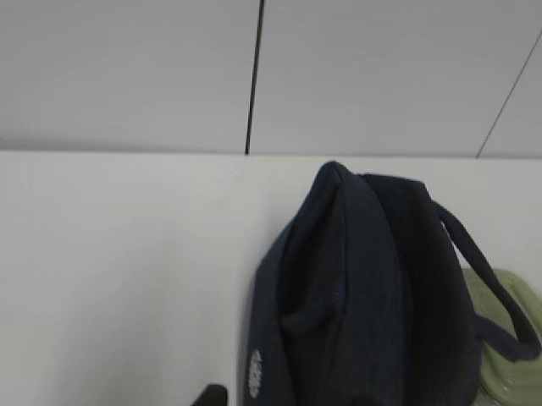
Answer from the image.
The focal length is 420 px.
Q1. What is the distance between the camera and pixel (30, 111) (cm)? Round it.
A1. The camera is 54 cm from pixel (30, 111).

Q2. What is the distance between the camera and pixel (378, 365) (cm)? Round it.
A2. The camera is 26 cm from pixel (378, 365).

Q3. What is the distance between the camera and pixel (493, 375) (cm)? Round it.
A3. The camera is 39 cm from pixel (493, 375).

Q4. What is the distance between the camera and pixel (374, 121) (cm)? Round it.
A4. The camera is 62 cm from pixel (374, 121).

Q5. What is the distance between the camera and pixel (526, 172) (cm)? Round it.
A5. The camera is 70 cm from pixel (526, 172).

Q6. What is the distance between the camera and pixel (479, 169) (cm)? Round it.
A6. The camera is 69 cm from pixel (479, 169).

